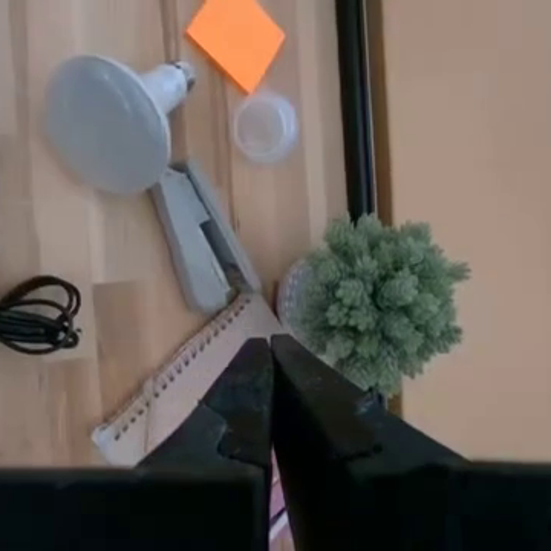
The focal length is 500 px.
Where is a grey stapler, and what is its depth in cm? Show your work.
Position in the image: (216, 273)
Edges: (171, 250), (228, 221)
Apparent size = √((228 - 171)² + (250 - 221)²) = 64 px
Actual size ≈ 5.0 cm
Distance = focal length × actual size / apparent size = 500 × 5.0 / 64 = 39.1 cm
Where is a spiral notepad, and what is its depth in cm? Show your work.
Position in the image: (155, 414)
Edges: (104, 455), (269, 306)
Apparent size = √((269 - 104)² + (455 - 306)²) = 222 px
Actual size ≈ 17.9 cm
Distance = focal length × actual size / apparent size = 500 × 17.9 / 222 = 40.3 cm
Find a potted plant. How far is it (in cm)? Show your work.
Position in the image: (366, 293)
Edges: (323, 246), (442, 352)
Apparent size = √((442 - 323)² + (352 - 246)²) = 159 px
Actual size ≈ 12.4 cm
Distance = focal length × actual size / apparent size = 500 × 12.4 / 159 = 39.0 cm
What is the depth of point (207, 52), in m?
0.417
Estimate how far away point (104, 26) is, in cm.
37.5
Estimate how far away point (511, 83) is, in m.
0.689
